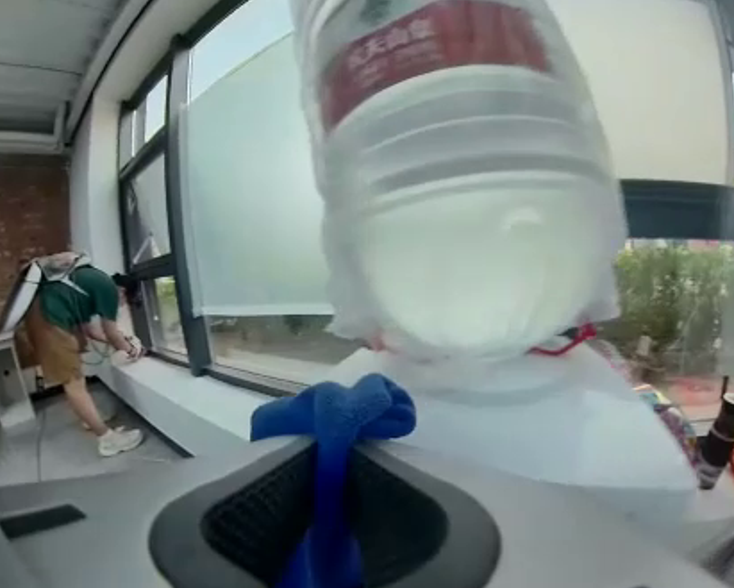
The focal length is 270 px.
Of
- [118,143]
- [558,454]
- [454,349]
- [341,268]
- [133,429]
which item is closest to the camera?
[558,454]

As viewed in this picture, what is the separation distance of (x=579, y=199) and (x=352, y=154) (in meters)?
0.151

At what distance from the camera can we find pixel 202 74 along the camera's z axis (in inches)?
46.57

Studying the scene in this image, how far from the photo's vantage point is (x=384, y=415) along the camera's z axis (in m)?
0.105

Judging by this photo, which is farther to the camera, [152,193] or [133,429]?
[152,193]

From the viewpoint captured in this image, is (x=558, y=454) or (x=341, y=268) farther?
(x=341, y=268)

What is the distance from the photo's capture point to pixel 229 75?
42.49 inches

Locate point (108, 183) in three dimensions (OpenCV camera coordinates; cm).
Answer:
(-204.8, -93.5, 152.4)

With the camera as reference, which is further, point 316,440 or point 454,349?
point 454,349

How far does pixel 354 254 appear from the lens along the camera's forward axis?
0.206m

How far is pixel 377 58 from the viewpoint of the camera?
0.149 meters

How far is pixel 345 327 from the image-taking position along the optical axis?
9.92 inches

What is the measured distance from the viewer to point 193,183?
129.2 cm

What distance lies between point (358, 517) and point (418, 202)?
0.165 meters

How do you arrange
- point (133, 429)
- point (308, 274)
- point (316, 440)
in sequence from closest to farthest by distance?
point (316, 440), point (308, 274), point (133, 429)

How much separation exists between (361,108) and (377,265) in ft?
0.362

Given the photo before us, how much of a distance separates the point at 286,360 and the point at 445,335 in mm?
1190

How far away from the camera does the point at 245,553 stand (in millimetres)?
54

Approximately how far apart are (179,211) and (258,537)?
1.686 metres

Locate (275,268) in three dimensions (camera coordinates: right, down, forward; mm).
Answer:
(-393, -111, 1123)

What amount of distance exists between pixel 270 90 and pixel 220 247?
79.4 cm

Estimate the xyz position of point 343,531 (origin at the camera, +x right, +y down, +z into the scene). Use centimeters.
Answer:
(-0.7, 9.8, 8.8)

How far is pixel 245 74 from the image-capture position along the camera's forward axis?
1037mm
